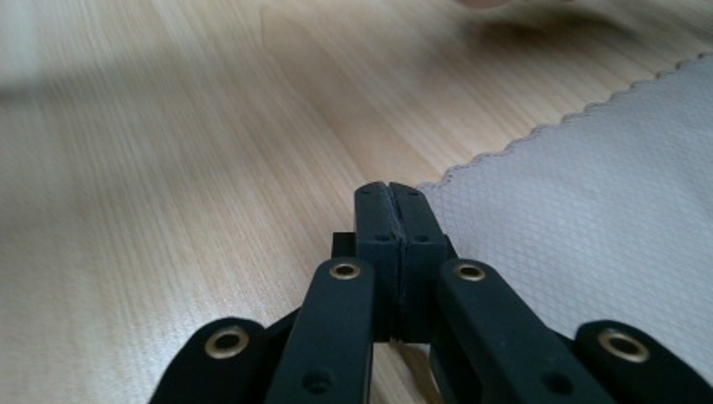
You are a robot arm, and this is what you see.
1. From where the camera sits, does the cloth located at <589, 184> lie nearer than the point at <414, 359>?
No.
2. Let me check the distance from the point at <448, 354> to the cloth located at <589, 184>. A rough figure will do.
My estimate is 4 in.
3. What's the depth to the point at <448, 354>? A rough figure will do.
Estimated at 3 in.
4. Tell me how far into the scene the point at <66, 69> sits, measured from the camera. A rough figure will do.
I'd estimate 6 in.
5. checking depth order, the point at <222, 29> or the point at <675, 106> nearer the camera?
Going with the point at <675, 106>.
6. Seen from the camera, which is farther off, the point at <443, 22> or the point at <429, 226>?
It's the point at <443, 22>.
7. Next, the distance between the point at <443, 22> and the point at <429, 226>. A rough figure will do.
Around 5 in.
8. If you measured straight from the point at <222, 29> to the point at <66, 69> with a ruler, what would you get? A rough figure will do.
Around 3 in, point to point.
